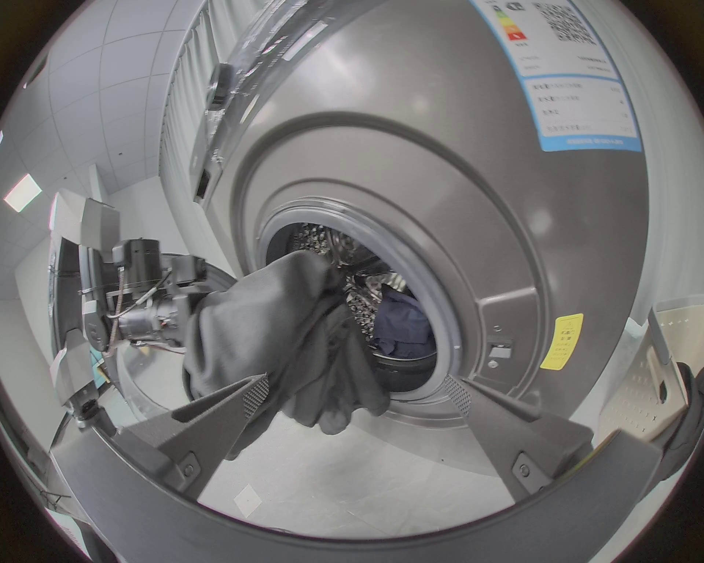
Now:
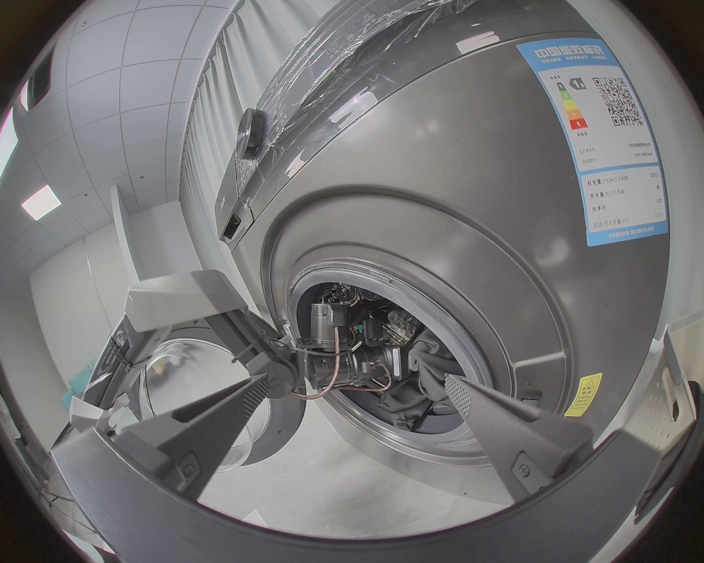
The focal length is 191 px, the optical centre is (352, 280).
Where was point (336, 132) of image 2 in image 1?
[295, 67]
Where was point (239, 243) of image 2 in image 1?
[211, 200]
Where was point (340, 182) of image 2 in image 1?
[298, 114]
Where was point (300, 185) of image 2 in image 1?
[262, 124]
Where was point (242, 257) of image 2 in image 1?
[215, 214]
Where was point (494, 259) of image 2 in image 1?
[451, 175]
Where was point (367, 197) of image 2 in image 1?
[323, 125]
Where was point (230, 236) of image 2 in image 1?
[203, 196]
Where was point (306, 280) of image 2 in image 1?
[272, 225]
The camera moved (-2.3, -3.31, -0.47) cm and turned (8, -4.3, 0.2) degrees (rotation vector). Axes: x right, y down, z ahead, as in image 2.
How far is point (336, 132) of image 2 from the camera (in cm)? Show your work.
Match in image 1: (295, 67)
Lens distortion: too large to triangulate
Depth by eye ≈ 11.5 cm
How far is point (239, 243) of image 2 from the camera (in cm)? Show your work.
Match in image 1: (211, 200)
Lens distortion: too large to triangulate
Depth by eye ≈ 31.9 cm
